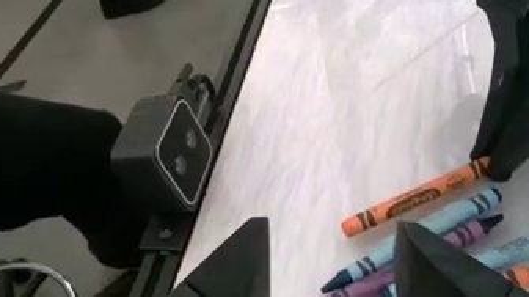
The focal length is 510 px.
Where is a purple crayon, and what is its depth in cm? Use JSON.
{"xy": [357, 294], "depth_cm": 21.9}
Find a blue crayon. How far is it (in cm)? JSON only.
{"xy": [474, 206], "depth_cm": 23.1}
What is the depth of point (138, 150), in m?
0.238
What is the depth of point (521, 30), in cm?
22.8
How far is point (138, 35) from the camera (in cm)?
183.9
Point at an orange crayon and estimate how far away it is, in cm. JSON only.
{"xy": [446, 184], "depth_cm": 24.2}
